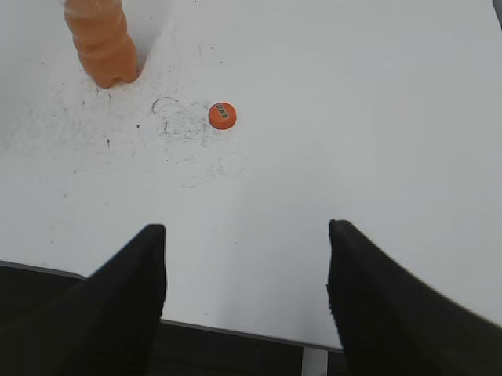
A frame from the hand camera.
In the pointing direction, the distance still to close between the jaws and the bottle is 0.28 m.
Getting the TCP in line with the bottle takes 0.13 m to the left and 0.05 m up.
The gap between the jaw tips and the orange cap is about 0.30 m.
